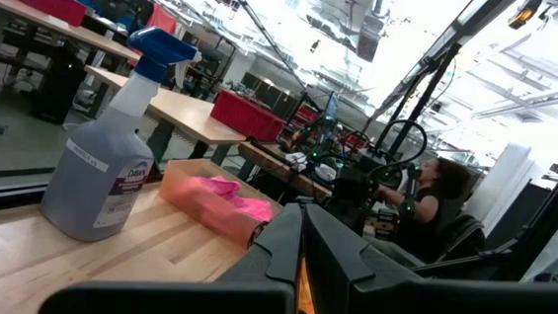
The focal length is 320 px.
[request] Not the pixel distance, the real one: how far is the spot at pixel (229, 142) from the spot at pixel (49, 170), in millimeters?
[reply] 1436 millimeters.
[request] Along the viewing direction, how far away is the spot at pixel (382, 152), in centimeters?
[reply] 63.7 centimeters.
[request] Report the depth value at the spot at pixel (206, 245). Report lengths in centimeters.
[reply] 54.2 centimeters.
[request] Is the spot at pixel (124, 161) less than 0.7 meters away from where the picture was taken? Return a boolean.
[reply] True
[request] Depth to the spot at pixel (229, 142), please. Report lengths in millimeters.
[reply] 1674 millimeters.
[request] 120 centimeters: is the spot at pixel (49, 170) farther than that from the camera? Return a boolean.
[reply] True
